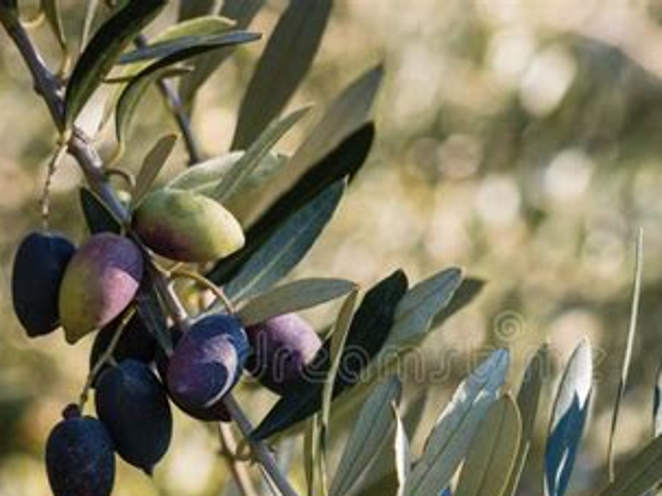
> How far does the narrow green leaf at <628, 348> lie from the point of view of this shot, in cm?
Approx. 51.1 cm.
> At what distance from the camera does the cluster of olives appear, in cm?
Approx. 49.9 cm.
> i need the depth for the surface at <381, 411>
I need it in cm.
Approx. 50.7 cm.
> Say the depth of the surface at <154, 328>. I need it in cm.
Approx. 48.3 cm.
> how far is it the cluster of olives at <134, 350> to the narrow green leaf at <628, 348>
I need it in cm.
Approx. 9.8 cm.
> Depth estimate for the purple olive at <81, 466>, please. I need it in cm.
Approx. 48.4 cm.
